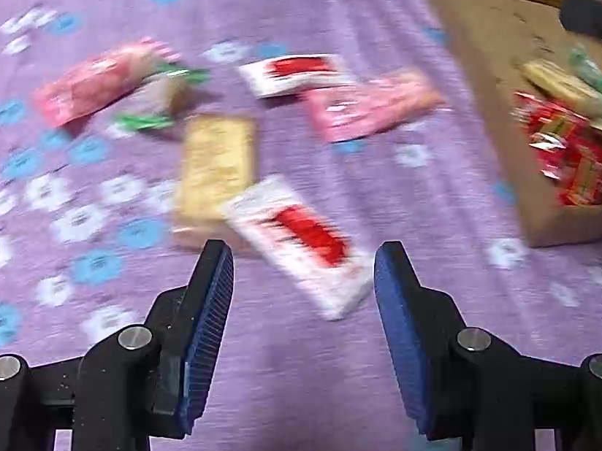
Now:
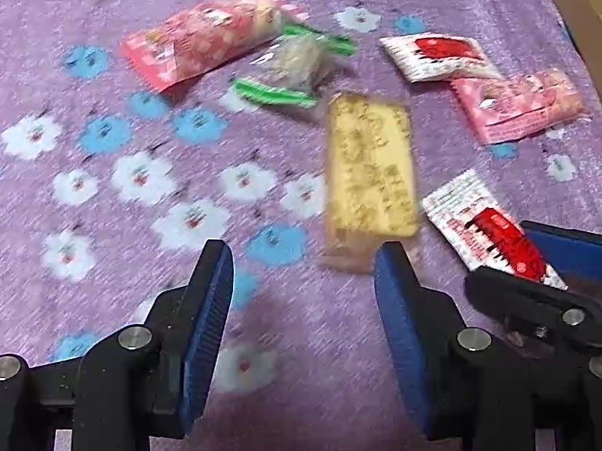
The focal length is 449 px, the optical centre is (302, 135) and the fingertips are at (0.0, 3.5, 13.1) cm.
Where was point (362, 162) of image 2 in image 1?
[206, 166]
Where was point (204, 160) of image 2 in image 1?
[91, 176]
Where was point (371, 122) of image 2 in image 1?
[219, 134]
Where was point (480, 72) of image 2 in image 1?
[330, 82]
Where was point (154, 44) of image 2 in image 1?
[55, 92]
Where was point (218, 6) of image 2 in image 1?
[105, 57]
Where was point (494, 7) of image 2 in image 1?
[360, 23]
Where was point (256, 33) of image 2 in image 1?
[134, 75]
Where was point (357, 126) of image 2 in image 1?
[207, 138]
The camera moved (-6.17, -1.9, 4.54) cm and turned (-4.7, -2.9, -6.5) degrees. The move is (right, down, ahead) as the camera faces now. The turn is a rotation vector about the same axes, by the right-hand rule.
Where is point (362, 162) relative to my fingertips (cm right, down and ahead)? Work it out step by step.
Match in image 1: (206, 166)
Lens distortion: small
Without the rotation = (206, 166) rotated by (4.7, 2.9, 6.5) degrees = (229, 119)
Disparity in x = 229 - 362 = -133 px
Pixels from centre = 229 - 302 = -73 px
Depth = (focal length * move right - pixels from centre * move ahead) / disparity = (449 * (-6.17) - (-73) * 4.54) / (-133) = (-2770.33 - (-331.42)) / (-133) = -2438.91 / (-133) = 18.3 cm
Right of the camera = (x - centre x) * depth / focal length = (362 - 302) * 18.3 / 449 = 2.4 cm
Down from the camera = (y - centre y) * depth / focal length = (162 - 135) * 18.3 / 449 = 1.1 cm
Offset = (right, down, depth) - fingertips = (2.4, 1.1, 18.3) - (0.0, 3.5, 13.1) = (2.4, -2.4, 5.2) cm
Is that point where the fingertips would close? no
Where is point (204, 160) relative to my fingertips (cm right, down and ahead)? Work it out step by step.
Match in image 1: (91, 176)
Lens distortion: too large to triangulate
Depth by eye: about 18.0 cm
Right of the camera = (x - centre x) * depth / focal length = (204 - 302) * 18.0 / 449 = -3.9 cm
Down from the camera = (y - centre y) * depth / focal length = (160 - 135) * 18.0 / 449 = 1.0 cm
Offset = (right, down, depth) - fingertips = (-3.9, 1.0, 18.0) - (0.0, 3.5, 13.1) = (-3.9, -2.5, 4.9) cm
Is that point where the fingertips would close? no
